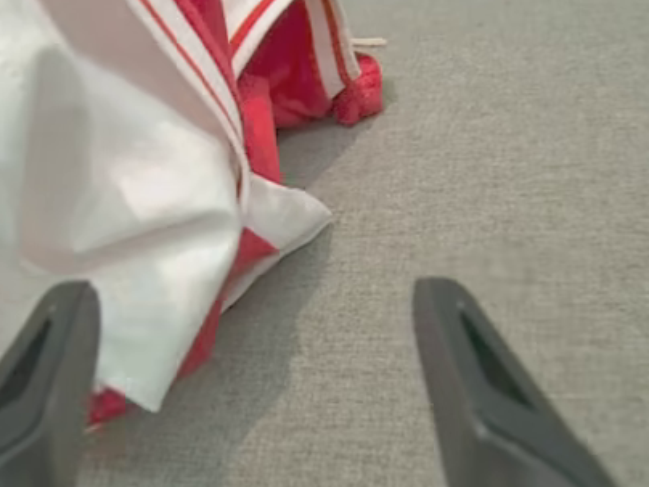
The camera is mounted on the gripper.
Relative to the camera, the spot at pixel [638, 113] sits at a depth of 27.6 cm.
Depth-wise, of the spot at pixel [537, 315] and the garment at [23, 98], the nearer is the garment at [23, 98].
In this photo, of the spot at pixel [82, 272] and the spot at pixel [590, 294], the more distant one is the spot at pixel [590, 294].
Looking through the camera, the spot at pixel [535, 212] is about 24.6 cm away.
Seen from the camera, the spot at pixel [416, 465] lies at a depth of 18.9 cm.
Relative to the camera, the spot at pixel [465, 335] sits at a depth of 9.3 cm.
